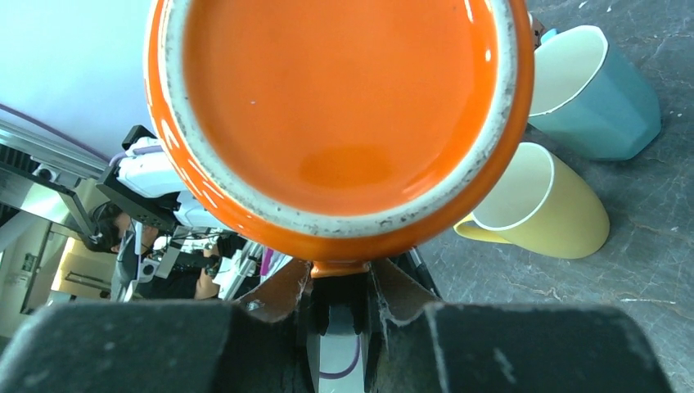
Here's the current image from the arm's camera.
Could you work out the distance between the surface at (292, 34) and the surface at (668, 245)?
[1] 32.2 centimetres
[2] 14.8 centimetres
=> 1
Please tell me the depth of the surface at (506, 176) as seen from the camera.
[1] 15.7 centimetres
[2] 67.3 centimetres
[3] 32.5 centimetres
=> 3
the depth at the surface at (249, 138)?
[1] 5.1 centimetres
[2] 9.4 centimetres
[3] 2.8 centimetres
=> 2
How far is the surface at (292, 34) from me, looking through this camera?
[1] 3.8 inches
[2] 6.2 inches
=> 1
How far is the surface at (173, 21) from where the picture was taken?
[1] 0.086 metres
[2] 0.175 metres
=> 1
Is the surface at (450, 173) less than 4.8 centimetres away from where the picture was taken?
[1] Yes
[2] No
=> 2
